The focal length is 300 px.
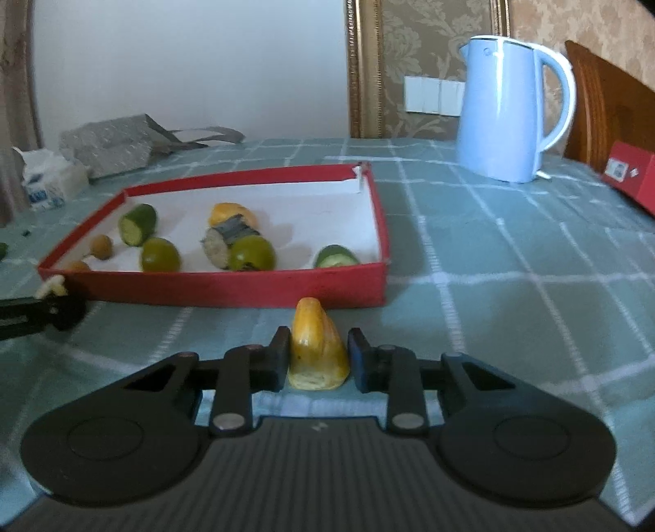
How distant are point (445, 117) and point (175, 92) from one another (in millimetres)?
745

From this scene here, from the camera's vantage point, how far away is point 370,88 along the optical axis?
2.008ft

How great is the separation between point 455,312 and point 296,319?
112 millimetres

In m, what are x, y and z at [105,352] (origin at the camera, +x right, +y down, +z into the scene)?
(-0.145, 0.062, 0.163)

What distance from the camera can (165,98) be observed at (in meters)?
0.733

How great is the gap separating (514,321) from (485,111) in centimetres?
36.1

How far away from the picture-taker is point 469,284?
0.207 meters

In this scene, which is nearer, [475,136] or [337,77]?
[475,136]

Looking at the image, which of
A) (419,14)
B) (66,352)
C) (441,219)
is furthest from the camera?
(419,14)

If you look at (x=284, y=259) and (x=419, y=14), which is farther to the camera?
(x=419, y=14)

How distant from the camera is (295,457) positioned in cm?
4.7

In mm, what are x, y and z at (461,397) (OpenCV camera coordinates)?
(35, 34, 64)

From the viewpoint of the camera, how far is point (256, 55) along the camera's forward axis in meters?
0.665

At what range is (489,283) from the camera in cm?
20.5

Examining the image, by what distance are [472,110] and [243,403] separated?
0.502 metres

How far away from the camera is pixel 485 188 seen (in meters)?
0.369

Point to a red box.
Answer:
[631, 176]

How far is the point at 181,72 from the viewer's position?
68.9 centimetres
